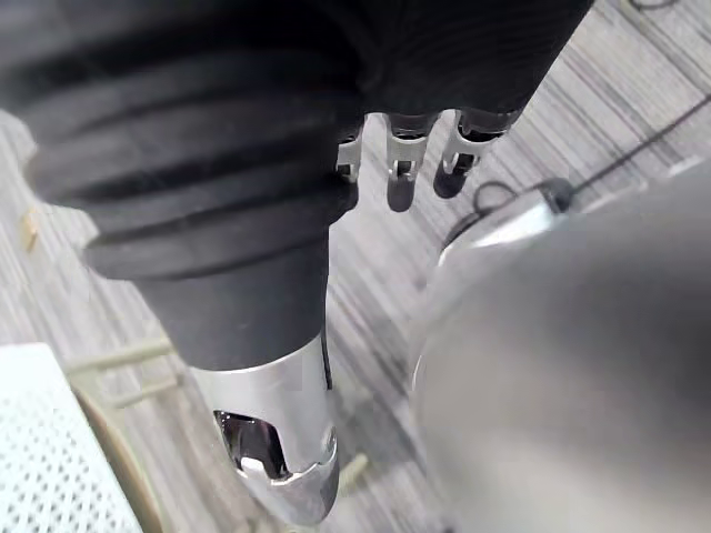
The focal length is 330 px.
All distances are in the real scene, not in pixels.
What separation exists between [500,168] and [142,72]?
1.942 feet

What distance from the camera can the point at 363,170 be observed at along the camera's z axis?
64.1cm

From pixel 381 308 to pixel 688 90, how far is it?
0.544 metres

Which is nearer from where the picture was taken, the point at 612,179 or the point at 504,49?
the point at 504,49

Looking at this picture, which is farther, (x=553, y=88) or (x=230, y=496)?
(x=230, y=496)

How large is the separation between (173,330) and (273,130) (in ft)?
0.130

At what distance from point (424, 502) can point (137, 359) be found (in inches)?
22.09

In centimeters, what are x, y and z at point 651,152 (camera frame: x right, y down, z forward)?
(42.6, -17.8, 46.5)

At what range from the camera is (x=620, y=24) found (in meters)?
0.467

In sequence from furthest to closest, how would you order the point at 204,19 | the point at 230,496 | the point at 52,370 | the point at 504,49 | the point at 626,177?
the point at 230,496
the point at 626,177
the point at 52,370
the point at 504,49
the point at 204,19

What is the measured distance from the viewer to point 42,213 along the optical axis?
1.193 meters

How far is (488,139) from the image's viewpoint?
0.136 metres

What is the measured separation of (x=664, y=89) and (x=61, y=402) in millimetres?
832

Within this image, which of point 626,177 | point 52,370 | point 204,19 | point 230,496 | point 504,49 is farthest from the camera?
point 230,496

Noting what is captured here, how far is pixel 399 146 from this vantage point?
0.150 meters

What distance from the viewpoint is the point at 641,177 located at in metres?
0.472

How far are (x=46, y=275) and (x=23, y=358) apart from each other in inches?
45.70

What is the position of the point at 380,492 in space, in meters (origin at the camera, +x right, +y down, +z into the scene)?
(0.067, 0.425, 0.670)

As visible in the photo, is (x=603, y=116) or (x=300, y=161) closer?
(x=300, y=161)

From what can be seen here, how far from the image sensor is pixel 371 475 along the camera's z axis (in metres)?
0.677

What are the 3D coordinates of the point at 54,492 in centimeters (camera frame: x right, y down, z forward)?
(-25.6, 18.6, 28.7)

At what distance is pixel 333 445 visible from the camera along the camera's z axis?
85mm

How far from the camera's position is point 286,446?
0.235ft
